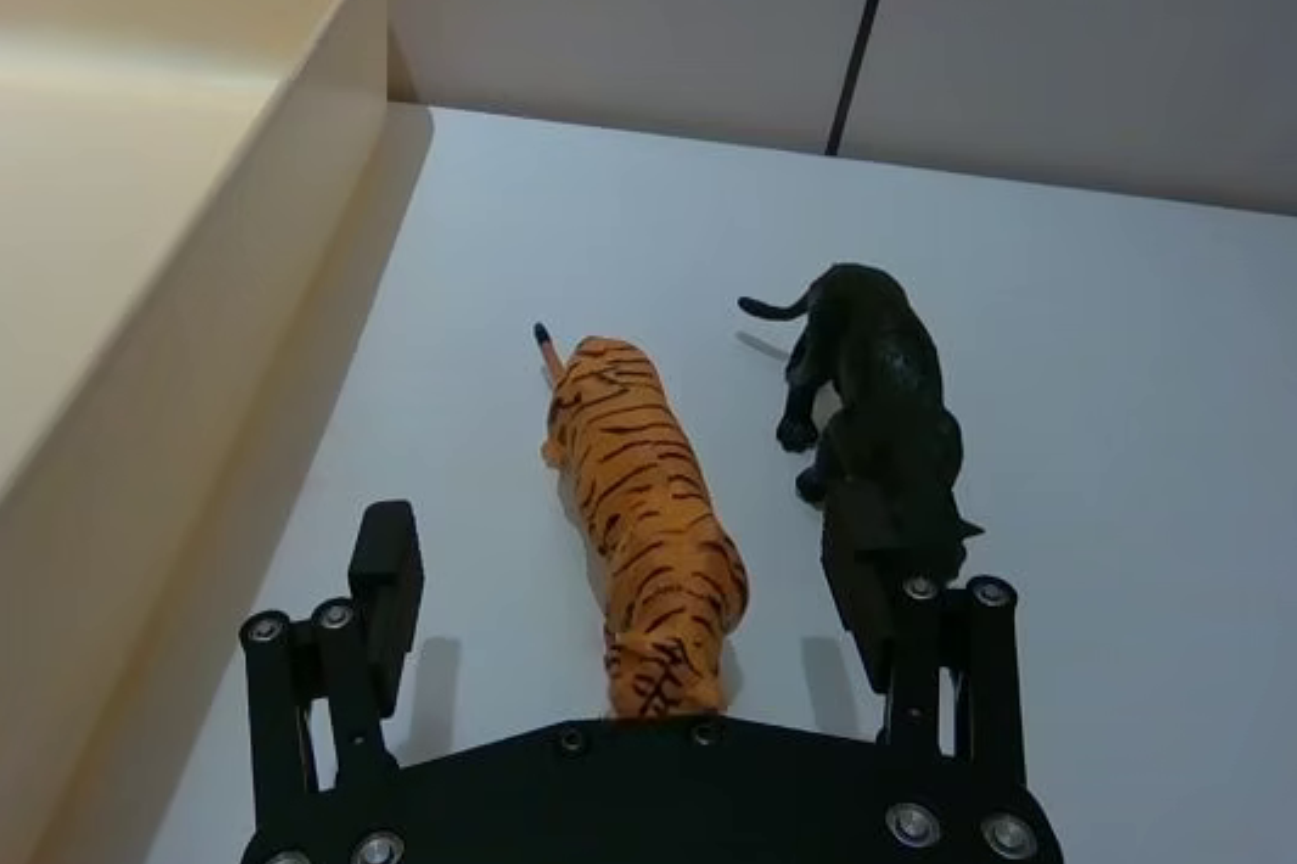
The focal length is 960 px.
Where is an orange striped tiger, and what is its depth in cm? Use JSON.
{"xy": [641, 517], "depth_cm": 17.5}
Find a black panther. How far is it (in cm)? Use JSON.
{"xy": [884, 400], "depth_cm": 20.4}
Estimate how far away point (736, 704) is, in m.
0.202
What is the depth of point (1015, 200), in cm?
36.1
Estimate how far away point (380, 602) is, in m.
0.156
